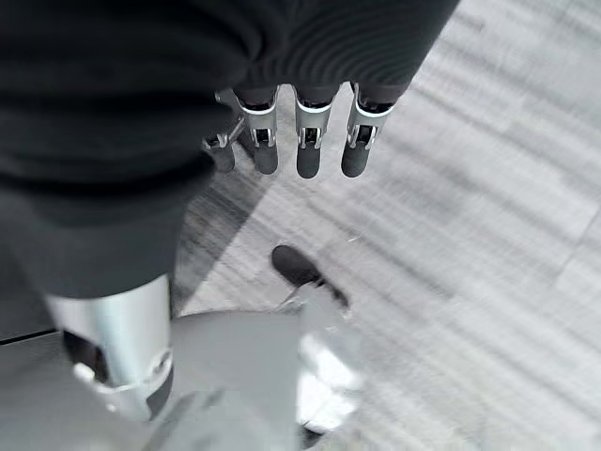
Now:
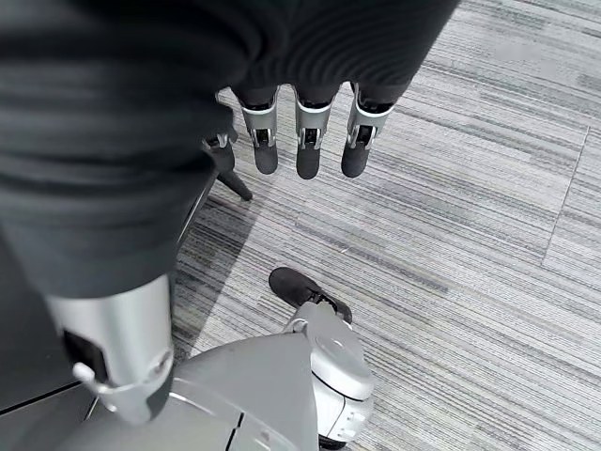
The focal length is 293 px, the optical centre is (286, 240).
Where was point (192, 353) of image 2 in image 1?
[181, 313]
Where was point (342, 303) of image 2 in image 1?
[341, 291]
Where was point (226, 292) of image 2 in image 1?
[224, 260]
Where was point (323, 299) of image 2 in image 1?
[322, 284]
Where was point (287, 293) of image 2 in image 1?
[287, 272]
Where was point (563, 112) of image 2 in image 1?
out of view
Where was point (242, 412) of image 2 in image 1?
moved
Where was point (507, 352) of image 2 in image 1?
[501, 364]
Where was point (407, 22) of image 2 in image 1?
on the gripper
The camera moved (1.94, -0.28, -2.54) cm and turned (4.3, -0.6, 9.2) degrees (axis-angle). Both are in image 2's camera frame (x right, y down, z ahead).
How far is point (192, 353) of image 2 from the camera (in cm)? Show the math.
Match in image 1: (181, 313)
Lens distortion: small
With the camera's turn undone = (181, 313) rotated by (-4.3, 0.6, -9.2) degrees = (197, 353)
Disparity in x = 197 − 192 = 5 px, too small to triangulate
Depth by eye ≈ 61.5 cm
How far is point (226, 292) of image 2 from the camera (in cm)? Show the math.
Match in image 1: (224, 260)
Lens distortion: small
With the camera's turn undone = (224, 260) rotated by (-4.3, 0.6, -9.2) degrees = (232, 292)
Disparity in x = 232 − 226 = 6 px, too small to triangulate
Depth by eye ≈ 62.1 cm
